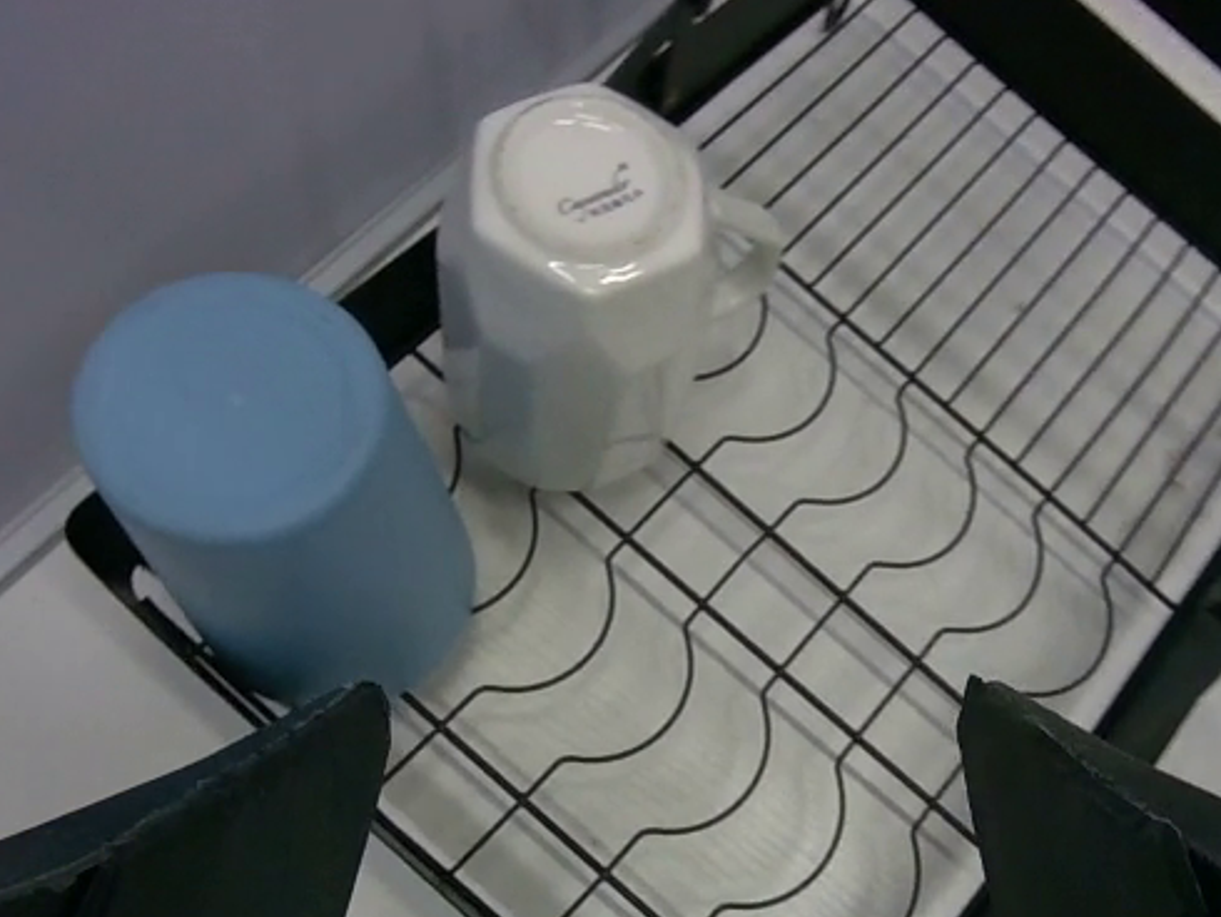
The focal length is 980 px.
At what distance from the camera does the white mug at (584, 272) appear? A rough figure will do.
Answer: Roughly 0.24 meters.
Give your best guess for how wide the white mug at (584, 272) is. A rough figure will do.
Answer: Roughly 0.08 meters.
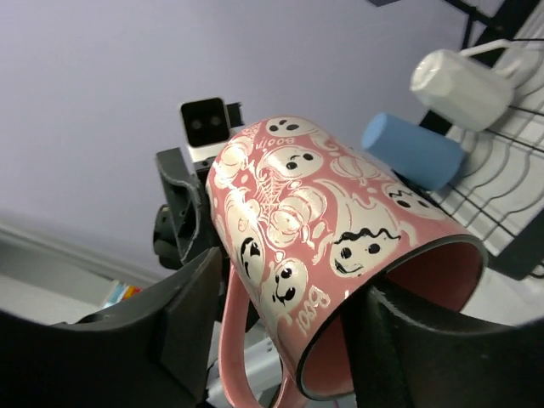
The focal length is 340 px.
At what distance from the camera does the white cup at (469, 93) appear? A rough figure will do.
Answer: Roughly 0.43 meters.
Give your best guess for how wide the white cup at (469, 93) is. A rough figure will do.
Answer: Roughly 0.12 meters.
